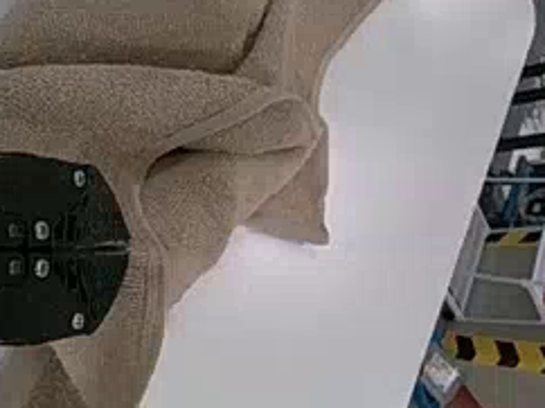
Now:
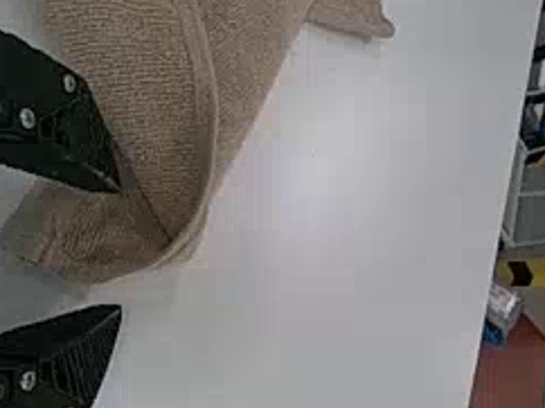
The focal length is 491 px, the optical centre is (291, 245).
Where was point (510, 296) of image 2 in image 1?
[451, 370]
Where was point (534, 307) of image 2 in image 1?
[474, 382]
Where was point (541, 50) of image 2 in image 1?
[512, 142]
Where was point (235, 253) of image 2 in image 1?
out of view
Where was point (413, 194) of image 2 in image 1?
[325, 369]
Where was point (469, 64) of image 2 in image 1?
[405, 232]
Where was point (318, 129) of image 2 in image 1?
[236, 326]
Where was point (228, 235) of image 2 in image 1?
out of view
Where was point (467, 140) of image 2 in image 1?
[390, 307]
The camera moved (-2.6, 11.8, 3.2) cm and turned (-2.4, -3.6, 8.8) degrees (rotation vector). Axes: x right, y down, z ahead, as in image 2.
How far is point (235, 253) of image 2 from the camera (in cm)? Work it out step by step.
In image 1: out of view, so can't triangulate
Depth by eye ~ 25.6 cm
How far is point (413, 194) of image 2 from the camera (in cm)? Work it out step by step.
In image 1: (325, 369)
Lens distortion: small
Corrected for the turn = (325, 369) rotated by (2.4, 3.6, -8.8) degrees = (373, 339)
Shift in y = 339 - 194 = 145 px
Pixels from centre = 339 - 245 = 94 px
Depth = (focal length * move down - pixels from centre * move ahead) / shift = (491 * 11.8 - 94 * 3.2) / 145 = (5793.8 - 300.8) / 145 = 5493 / 145 = 37.9 cm
